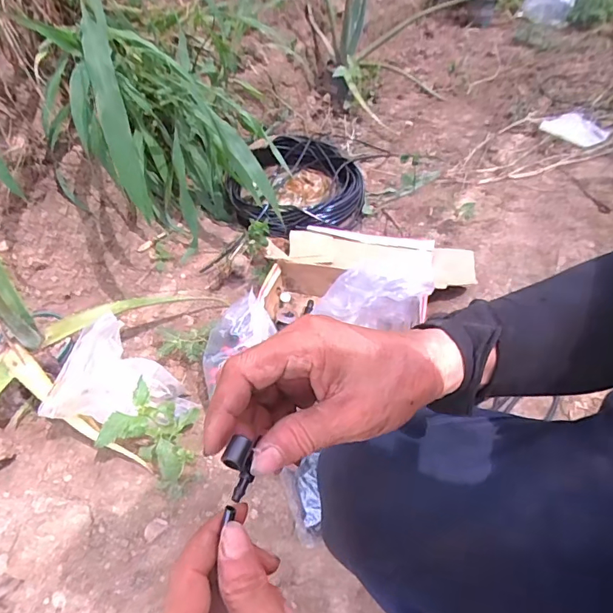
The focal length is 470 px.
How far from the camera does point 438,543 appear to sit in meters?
0.33

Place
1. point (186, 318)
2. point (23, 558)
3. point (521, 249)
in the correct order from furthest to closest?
point (521, 249) > point (186, 318) > point (23, 558)

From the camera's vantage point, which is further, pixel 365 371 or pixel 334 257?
pixel 334 257

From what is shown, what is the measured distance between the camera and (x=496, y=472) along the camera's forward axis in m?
0.33

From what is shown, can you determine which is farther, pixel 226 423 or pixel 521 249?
pixel 521 249

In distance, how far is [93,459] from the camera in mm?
758

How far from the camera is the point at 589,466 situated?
1.122 ft

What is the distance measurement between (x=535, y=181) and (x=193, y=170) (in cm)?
88.6

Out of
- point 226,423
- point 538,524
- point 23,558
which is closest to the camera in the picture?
point 226,423

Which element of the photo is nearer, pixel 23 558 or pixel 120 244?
pixel 23 558

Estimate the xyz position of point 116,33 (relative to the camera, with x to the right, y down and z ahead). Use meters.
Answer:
(-0.345, -0.495, 0.854)

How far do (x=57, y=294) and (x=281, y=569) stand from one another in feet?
2.27

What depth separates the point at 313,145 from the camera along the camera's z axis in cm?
123.7

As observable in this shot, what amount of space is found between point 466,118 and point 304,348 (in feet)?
5.11

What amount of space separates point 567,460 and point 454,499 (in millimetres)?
91

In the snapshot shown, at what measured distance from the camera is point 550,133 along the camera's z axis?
4.618ft

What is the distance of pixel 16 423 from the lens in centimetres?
81.0

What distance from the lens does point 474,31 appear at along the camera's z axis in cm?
215.1

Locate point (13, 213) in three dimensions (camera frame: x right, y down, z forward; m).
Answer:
(-0.569, -0.181, 0.915)

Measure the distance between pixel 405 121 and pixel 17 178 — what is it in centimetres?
116.6

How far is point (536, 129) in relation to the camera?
1.43m

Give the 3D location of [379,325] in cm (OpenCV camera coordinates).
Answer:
(12.8, 3.4, 82.8)

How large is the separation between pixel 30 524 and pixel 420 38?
239.5cm
